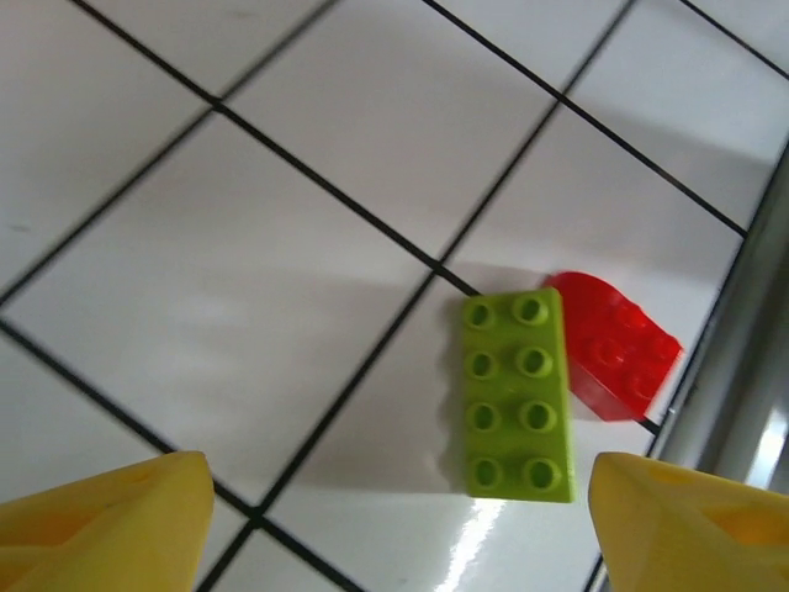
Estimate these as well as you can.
From the camera's view, which way, left or right, would the gripper need to slide to meet the rounded red plastic brick at column 617, row 348?

right

If you stood in front of the camera looking at it, would the rounded red plastic brick at column 617, row 348 be on your left?

yes

If the lime green studded plastic brick at column 518, row 395 swapped spots with whatever lies at the centre of the frame, would the lime green studded plastic brick at column 518, row 395 head right or left?

left

